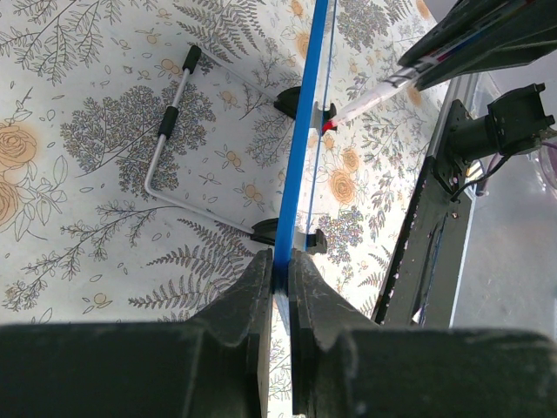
What's the distance from my viewpoint to the surface at x=389, y=167? Round it. Write numbers in words. Fifty centimetres
Which is at less depth: the surface at x=346, y=182 or the surface at x=162, y=59? The surface at x=162, y=59
If you measured from the camera, would the surface at x=241, y=33 or the surface at x=495, y=231 be closer? The surface at x=241, y=33
Of the two, the surface at x=27, y=99 and the surface at x=541, y=314, which one is farther back? The surface at x=541, y=314
The surface at x=346, y=182 to the surface at x=162, y=59, how far? Round it. Write numbers in words. Twenty-three centimetres
